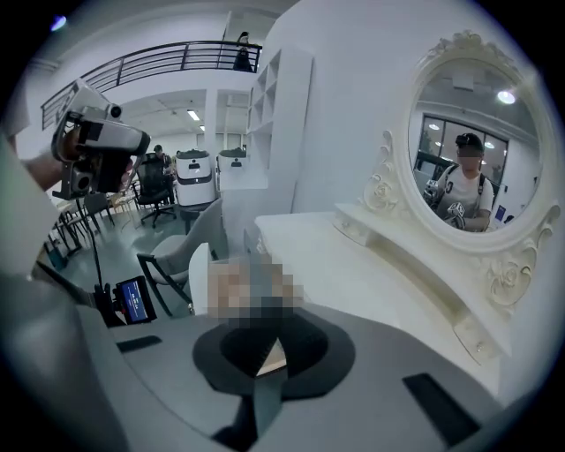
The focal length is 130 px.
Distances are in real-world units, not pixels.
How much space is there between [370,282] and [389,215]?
28.6 cm

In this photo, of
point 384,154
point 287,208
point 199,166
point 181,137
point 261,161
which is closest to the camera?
point 384,154

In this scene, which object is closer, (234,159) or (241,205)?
(241,205)

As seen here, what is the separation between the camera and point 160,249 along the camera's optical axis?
0.691 m

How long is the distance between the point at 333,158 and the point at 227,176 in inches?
44.82

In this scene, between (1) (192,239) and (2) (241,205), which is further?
(2) (241,205)

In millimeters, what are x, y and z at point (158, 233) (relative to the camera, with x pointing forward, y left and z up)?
(1514, 1733, -27)

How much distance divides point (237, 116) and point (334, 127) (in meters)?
3.704

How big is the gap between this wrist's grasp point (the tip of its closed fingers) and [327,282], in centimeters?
21.9

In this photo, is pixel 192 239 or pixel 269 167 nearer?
pixel 192 239

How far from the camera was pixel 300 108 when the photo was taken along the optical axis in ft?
2.530

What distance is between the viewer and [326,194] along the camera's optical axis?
0.779m

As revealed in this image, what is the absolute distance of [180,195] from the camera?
1.763m

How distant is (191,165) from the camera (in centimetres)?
160.6

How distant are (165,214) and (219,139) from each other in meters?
2.542

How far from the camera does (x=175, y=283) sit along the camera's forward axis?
0.545 m

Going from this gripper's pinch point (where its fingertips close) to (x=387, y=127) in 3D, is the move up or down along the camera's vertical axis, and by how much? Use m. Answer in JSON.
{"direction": "up", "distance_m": 0.464}

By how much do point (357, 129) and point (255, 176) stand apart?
3.756ft

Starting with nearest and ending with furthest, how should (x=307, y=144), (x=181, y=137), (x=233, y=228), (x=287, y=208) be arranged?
(x=307, y=144), (x=233, y=228), (x=287, y=208), (x=181, y=137)

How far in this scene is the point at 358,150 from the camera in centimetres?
51.5

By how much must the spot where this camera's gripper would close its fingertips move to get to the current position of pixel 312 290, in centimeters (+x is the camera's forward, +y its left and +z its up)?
(15.9, -7.5, -7.1)

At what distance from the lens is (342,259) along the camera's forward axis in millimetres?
362

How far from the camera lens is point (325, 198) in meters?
0.790

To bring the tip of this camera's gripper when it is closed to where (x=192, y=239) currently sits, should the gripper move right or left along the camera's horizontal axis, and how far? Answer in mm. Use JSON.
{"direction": "left", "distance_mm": 347}

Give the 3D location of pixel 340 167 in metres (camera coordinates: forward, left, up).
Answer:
(0.641, -0.325, 0.347)

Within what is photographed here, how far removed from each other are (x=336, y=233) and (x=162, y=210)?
267.7 cm

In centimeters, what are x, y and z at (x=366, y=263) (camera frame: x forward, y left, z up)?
(35.5, -26.2, -9.6)
